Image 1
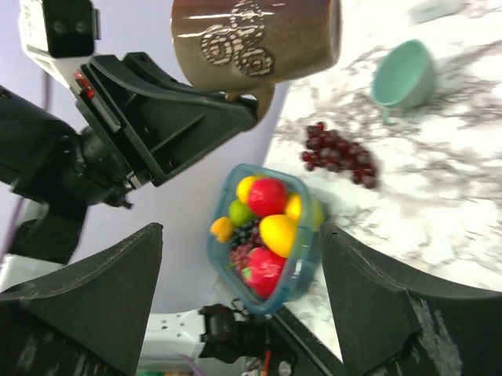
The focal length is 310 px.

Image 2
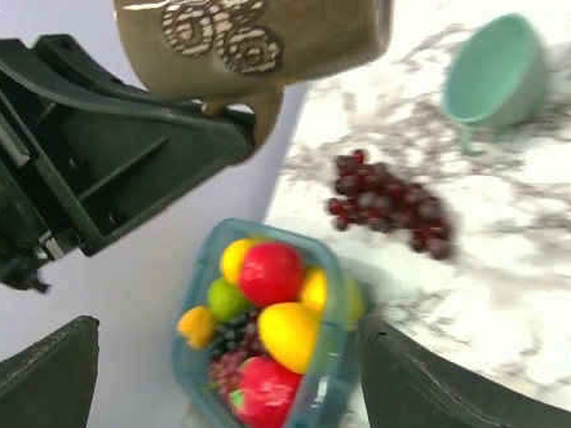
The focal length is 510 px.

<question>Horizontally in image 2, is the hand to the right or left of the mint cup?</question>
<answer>Left.</answer>
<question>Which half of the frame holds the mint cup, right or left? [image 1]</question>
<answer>Right.</answer>
